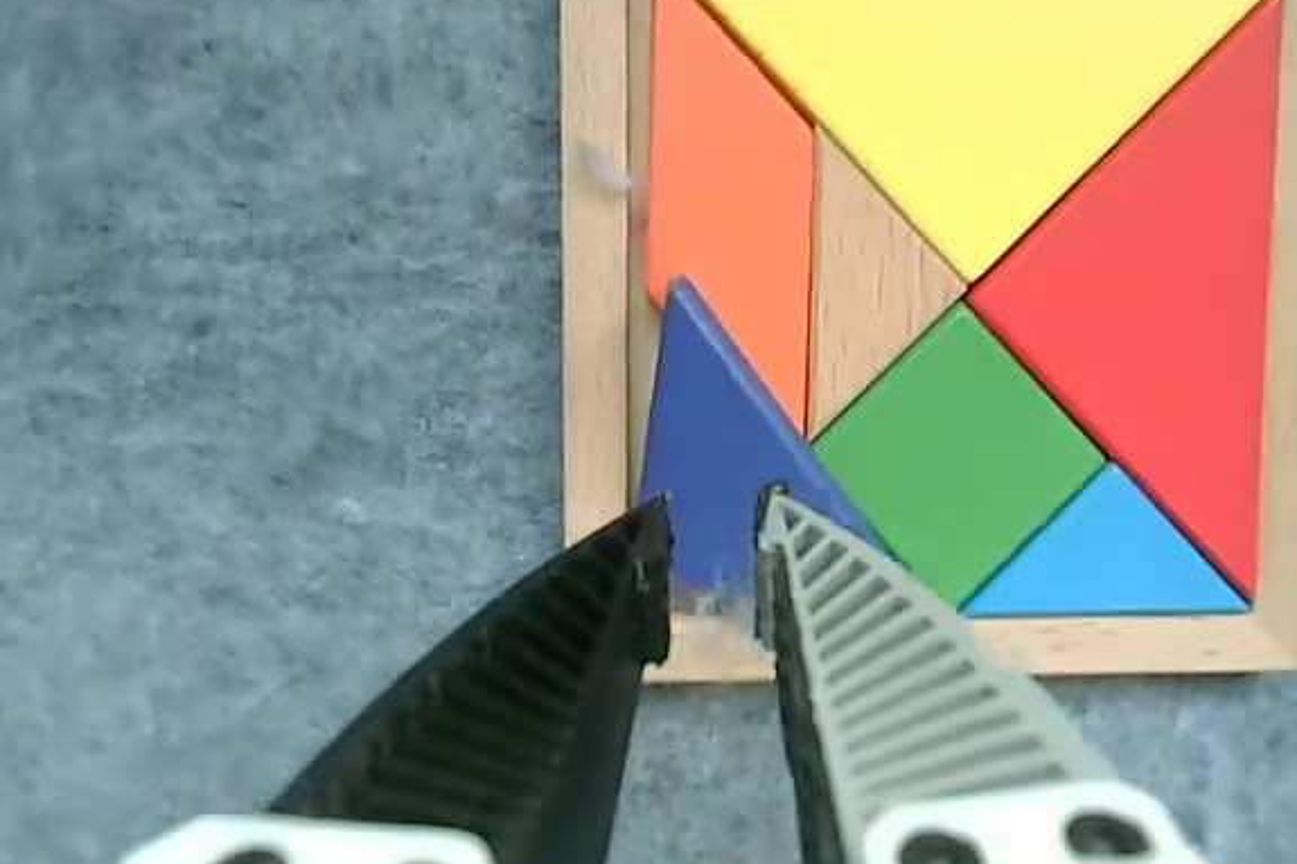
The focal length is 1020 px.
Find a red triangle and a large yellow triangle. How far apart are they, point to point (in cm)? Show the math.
Red triangle: at (1131, 301), depth: about 15.9 cm
Large yellow triangle: at (975, 77), depth: about 15.5 cm
Difference across the image: about 4.2 cm
Depth difference = 15.9 - 15.5 = 0.4 cm
Total distance = sqrt(difference across the image^2 + depth difference^2) = sqrt(4.2^2 + 0.4^2) = 4.2 cm
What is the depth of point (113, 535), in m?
0.16
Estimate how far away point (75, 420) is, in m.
0.16
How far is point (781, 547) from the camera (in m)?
0.12
